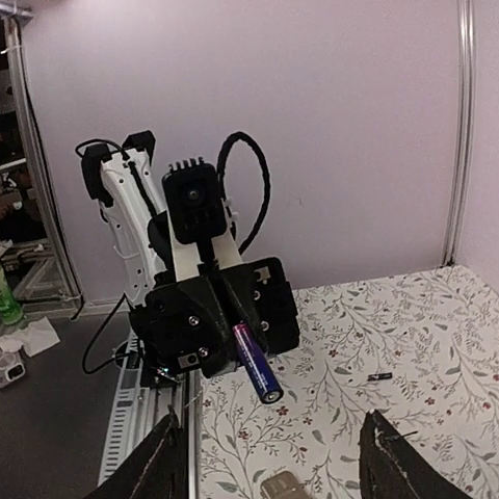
How far must the arm move sideways so the gripper is aligned with the battery?
Answer:
Left: 0.5 cm.
The battery — depth?
Answer:
14.5 cm.
